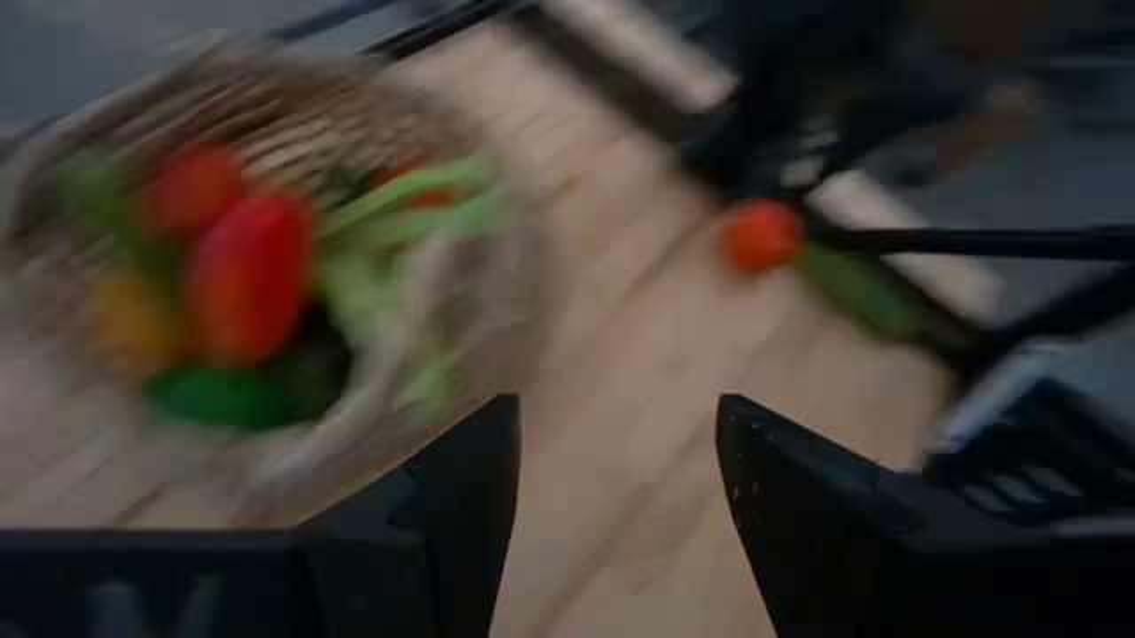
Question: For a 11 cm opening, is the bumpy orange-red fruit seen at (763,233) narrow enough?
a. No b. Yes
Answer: b. Yes

